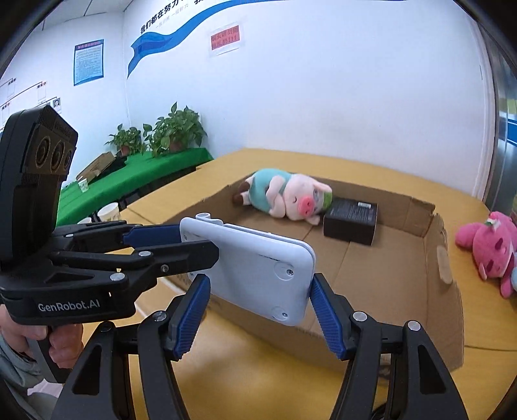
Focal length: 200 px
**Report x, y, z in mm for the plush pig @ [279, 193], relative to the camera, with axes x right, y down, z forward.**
40, -62, 393

